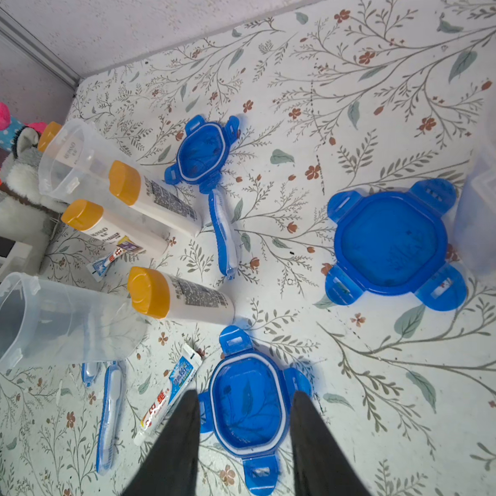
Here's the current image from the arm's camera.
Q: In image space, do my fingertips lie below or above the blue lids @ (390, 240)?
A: below
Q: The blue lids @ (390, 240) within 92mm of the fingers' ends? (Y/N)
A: N
